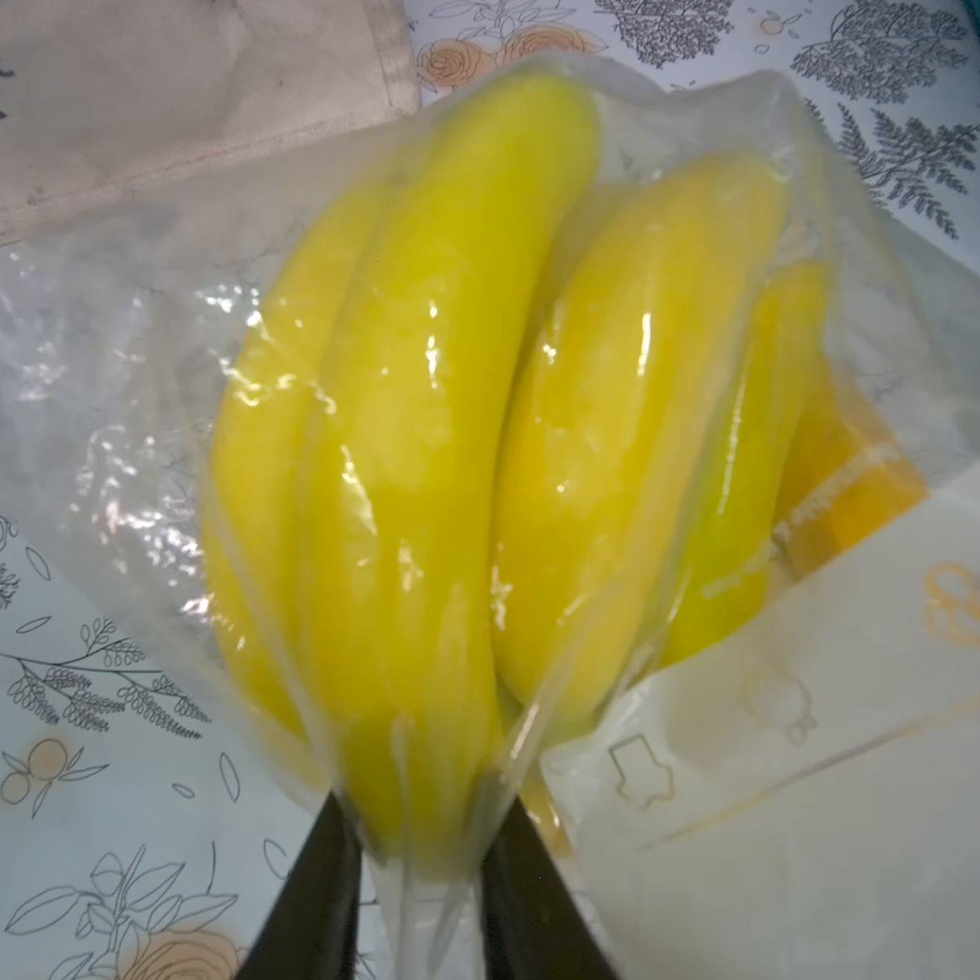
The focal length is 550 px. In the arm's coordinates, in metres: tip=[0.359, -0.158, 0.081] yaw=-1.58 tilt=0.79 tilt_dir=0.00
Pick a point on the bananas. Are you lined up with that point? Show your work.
Bananas: pixel (427, 425)
Going straight down, the gripper lands at: (415, 751)
Gap right in the image ≈ 0.003 m
Gap up in the image ≈ 0.049 m
Image right, in the arm's axes = (cos(yaw), sin(yaw)) = (cos(-1.58), sin(-1.58)) = (-0.009, -1.000)
Image up, in the arm's axes = (-sin(yaw), cos(yaw)) = (1.000, -0.009)
Move = gap right × image right + gap up × image up = 0.003 × (-0.009, -1.000) + 0.049 × (1.000, -0.009) = (0.049, -0.003) m
New position = tip + move = (0.359, -0.158) + (0.049, -0.003) = (0.408, -0.161) m
Length of the move = √(0.049² + (-0.003)²) = 0.049 m
Lined up (within 0.02 m)? 0.049 ≥ 0.02, so no
